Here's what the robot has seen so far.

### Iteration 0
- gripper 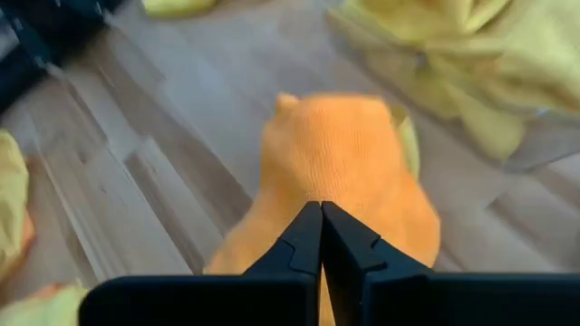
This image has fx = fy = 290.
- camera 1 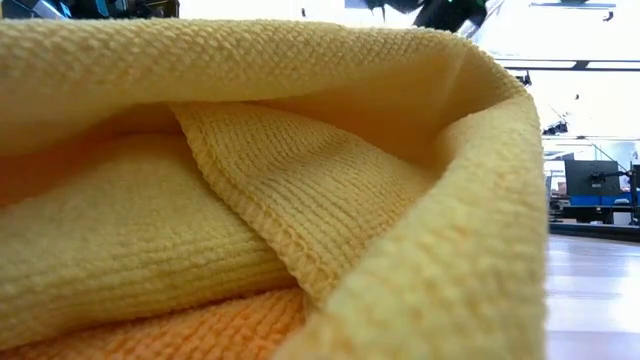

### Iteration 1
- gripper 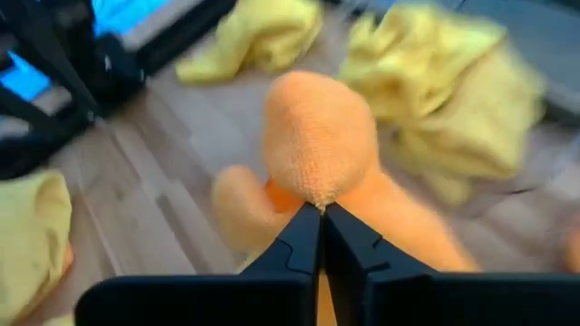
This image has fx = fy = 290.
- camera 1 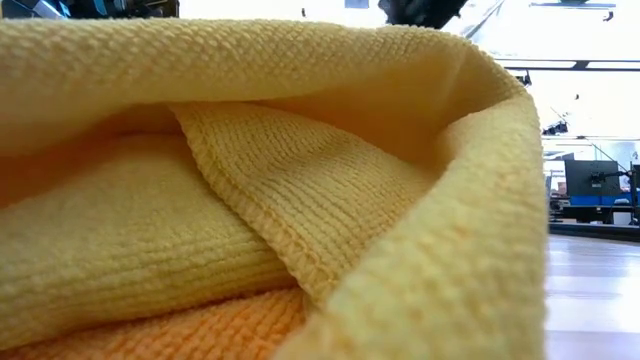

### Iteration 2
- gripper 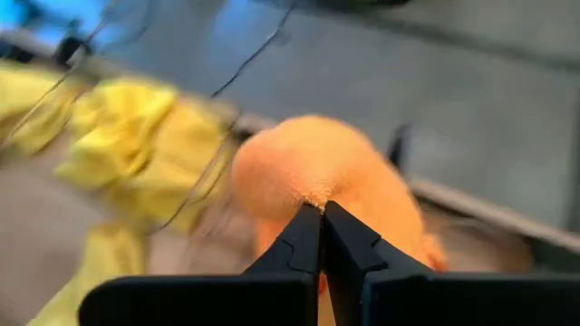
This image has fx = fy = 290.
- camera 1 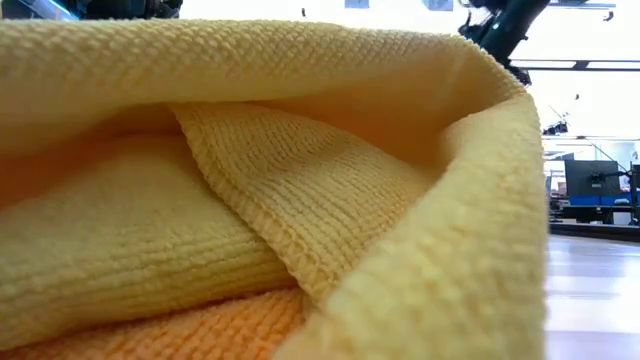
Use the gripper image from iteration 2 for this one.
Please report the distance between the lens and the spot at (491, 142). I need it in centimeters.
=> 129.5
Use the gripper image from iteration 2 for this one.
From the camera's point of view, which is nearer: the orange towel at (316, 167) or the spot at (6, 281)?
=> orange towel at (316, 167)
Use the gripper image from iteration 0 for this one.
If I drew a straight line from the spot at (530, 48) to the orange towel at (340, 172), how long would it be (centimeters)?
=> 15.0
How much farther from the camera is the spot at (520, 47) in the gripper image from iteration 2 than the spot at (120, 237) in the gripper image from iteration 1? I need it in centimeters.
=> 113.3
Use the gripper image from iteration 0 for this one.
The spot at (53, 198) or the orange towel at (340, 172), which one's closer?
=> orange towel at (340, 172)
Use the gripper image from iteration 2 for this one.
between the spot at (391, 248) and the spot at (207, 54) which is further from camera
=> spot at (207, 54)
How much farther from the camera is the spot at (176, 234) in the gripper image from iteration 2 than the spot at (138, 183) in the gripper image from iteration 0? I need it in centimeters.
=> 5.5
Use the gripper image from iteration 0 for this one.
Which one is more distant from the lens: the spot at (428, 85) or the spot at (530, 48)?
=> spot at (428, 85)
